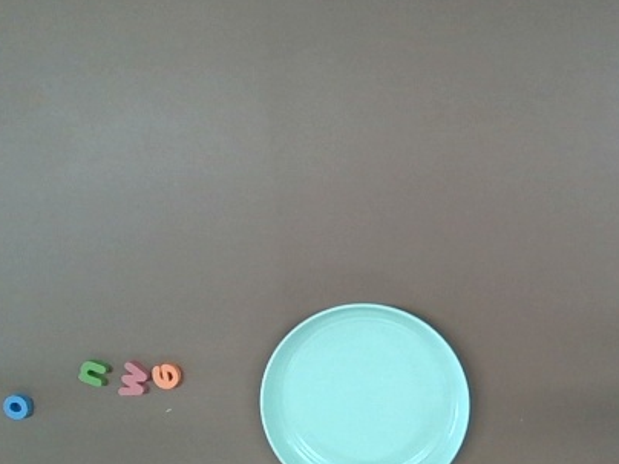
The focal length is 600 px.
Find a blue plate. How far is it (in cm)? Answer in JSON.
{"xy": [362, 397], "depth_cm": 58.1}
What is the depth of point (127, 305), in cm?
57.8
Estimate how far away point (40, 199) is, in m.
0.56
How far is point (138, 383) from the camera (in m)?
0.59
